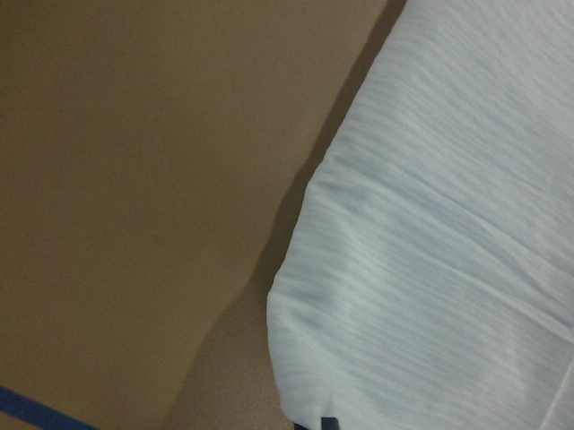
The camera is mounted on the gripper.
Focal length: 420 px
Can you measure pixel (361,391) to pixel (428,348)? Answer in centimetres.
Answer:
4 centimetres
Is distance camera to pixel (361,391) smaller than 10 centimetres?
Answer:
no
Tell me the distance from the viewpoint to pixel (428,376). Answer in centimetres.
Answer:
21 centimetres
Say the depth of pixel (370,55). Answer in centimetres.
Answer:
20 centimetres
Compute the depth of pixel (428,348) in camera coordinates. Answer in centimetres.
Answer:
21 centimetres
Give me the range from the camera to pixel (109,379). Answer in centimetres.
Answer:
19 centimetres
